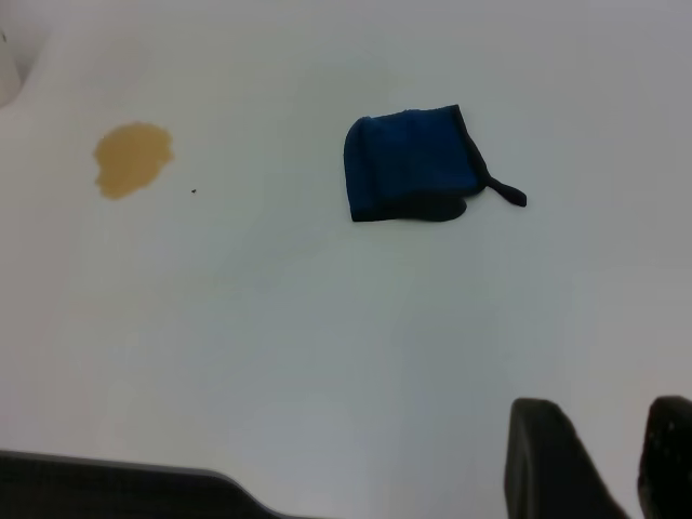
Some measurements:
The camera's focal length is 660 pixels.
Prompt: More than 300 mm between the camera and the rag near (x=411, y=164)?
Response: Yep

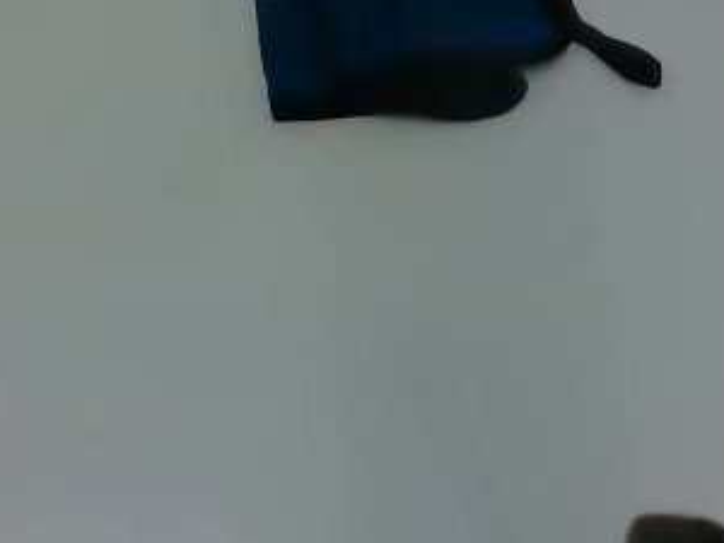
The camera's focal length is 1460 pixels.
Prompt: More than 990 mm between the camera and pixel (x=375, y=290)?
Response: Nope

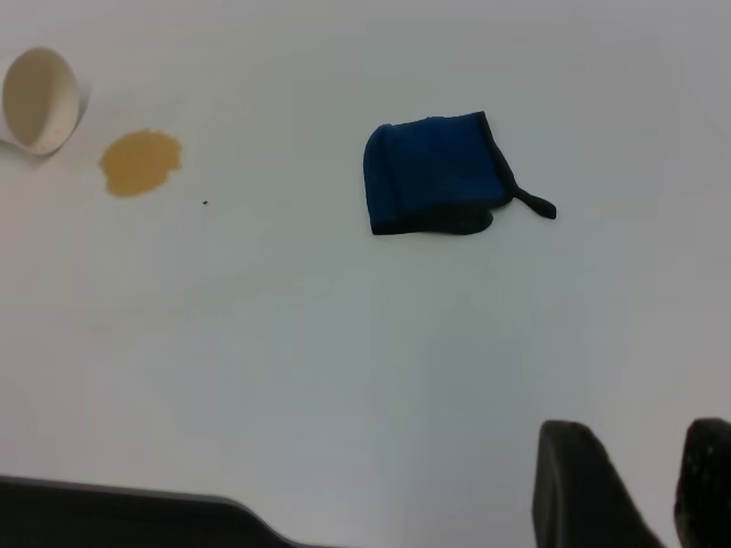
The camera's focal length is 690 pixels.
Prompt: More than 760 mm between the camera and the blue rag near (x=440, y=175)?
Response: Nope

